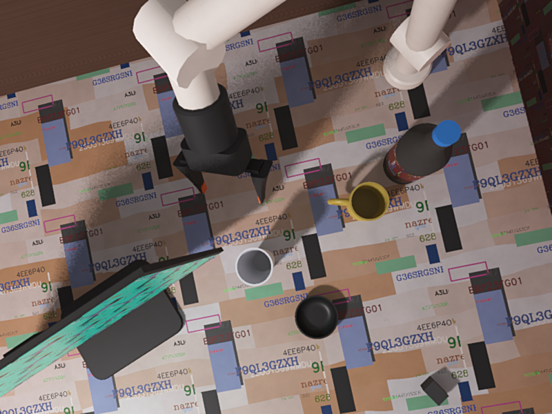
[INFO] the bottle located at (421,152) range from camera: 60 centimeters.
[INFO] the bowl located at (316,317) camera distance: 83 centimeters.
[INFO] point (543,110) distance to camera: 96 centimeters.
